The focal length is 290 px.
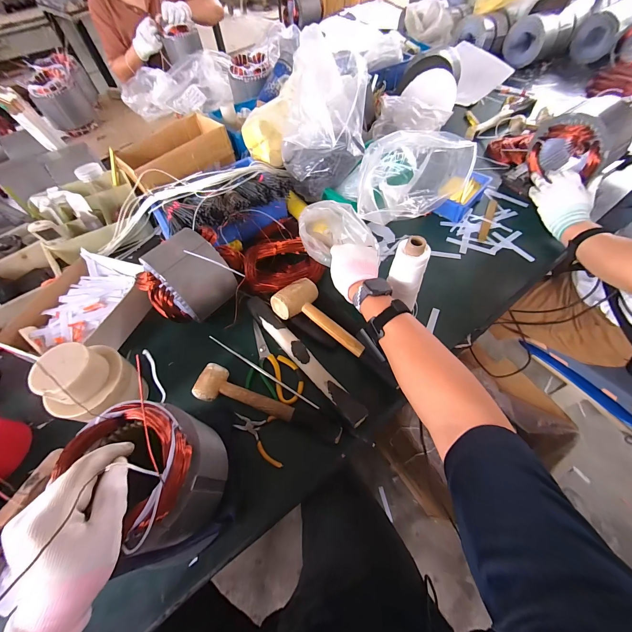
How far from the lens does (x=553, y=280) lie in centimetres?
86.0

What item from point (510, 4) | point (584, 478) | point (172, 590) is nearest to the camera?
point (172, 590)

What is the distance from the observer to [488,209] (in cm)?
74.6

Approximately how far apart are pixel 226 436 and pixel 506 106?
1359 millimetres

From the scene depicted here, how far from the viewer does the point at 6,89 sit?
0.651 m

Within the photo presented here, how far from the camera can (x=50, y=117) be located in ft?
3.597

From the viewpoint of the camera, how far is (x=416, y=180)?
67.4 centimetres

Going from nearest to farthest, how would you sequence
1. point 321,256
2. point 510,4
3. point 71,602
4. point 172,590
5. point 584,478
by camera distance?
point 71,602 < point 172,590 < point 321,256 < point 584,478 < point 510,4

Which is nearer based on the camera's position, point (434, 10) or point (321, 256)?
point (321, 256)

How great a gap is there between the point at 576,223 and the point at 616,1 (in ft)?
5.158

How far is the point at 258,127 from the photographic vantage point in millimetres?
757

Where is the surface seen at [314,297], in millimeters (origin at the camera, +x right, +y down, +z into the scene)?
(-2, -38, 595)

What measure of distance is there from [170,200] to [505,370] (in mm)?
1038

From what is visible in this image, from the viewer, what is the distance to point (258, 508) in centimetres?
43.0

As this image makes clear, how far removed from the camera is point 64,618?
0.771 ft

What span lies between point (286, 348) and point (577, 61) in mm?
1881

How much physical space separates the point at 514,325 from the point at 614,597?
84.2 centimetres

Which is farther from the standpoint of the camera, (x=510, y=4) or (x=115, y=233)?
(x=510, y=4)

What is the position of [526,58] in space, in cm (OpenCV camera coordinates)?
(89.9, -110.1, 123.6)

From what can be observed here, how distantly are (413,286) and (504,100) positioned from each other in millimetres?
1052

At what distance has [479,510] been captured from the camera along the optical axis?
252 millimetres

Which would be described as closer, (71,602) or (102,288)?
(71,602)

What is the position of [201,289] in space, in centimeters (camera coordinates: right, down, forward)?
(-21.3, -5.0, 53.7)
